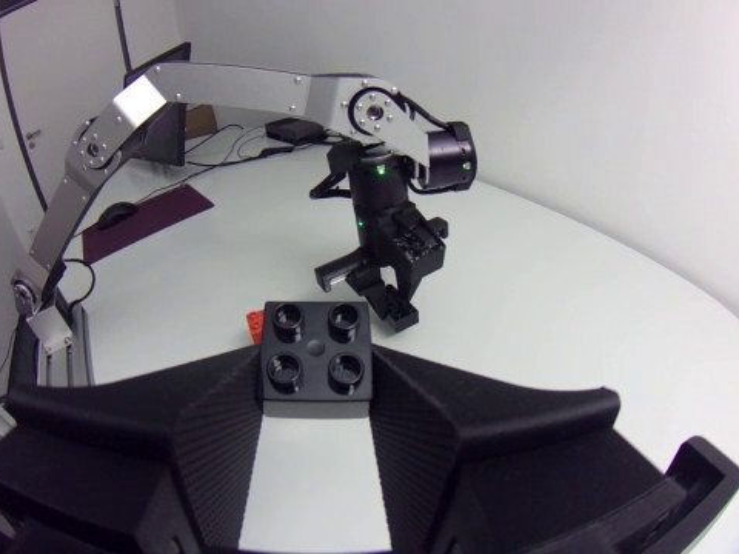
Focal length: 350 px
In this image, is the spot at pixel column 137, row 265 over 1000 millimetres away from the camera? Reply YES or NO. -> NO
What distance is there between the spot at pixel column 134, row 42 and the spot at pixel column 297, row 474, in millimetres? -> approx 2807 millimetres
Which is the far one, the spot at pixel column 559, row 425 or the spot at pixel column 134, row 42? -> I'd go with the spot at pixel column 134, row 42.
